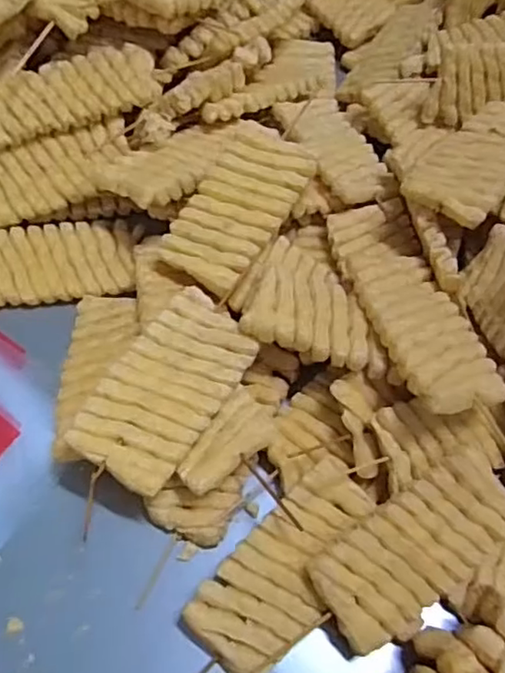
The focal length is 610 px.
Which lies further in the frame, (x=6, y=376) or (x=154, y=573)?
(x=6, y=376)

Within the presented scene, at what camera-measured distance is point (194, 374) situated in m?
0.467

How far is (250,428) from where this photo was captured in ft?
1.511

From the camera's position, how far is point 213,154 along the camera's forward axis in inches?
22.55

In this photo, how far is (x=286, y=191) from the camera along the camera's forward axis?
1.750 feet

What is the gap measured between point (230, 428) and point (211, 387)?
3.4cm

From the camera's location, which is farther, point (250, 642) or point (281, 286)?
point (281, 286)

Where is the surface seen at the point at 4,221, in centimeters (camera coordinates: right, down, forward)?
(-22.9, -10.7, 60.0)

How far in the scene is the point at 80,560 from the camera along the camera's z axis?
1.536 ft

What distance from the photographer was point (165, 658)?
1.416 feet

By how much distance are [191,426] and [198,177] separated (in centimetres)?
22.3

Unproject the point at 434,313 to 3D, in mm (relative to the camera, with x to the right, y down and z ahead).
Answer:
(144, -17, 470)

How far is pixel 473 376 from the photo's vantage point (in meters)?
0.425

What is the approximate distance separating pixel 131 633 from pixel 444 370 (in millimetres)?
290

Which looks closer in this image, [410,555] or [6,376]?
[410,555]

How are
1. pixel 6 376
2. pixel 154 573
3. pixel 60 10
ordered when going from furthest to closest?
pixel 60 10
pixel 6 376
pixel 154 573

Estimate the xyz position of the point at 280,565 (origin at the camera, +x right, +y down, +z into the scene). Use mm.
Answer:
(21, 163, 434)

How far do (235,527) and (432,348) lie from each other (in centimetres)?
20.2

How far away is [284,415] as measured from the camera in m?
0.501

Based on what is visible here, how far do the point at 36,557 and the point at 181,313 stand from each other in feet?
0.692

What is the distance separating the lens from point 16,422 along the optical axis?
510mm

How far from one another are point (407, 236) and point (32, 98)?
0.374m

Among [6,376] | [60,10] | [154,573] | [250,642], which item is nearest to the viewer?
[250,642]
